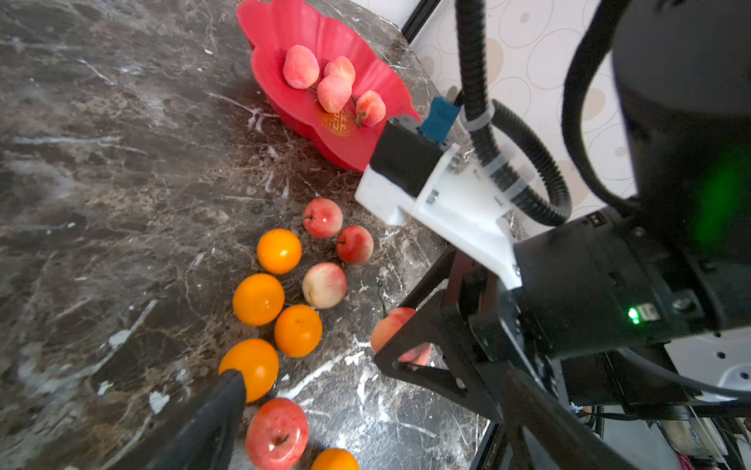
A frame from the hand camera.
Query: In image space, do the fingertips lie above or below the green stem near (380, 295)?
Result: In the image, the fingertips are below the green stem near (380, 295).
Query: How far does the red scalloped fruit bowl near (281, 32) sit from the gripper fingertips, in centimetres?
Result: About 36.7 cm from the red scalloped fruit bowl near (281, 32).
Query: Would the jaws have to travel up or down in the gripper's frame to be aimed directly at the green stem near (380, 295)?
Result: In the gripper frame, the vertical direction toward the green stem near (380, 295) is down.
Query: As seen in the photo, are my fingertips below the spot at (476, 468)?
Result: No.
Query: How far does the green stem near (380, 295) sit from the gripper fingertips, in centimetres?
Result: About 17.7 cm from the green stem near (380, 295).
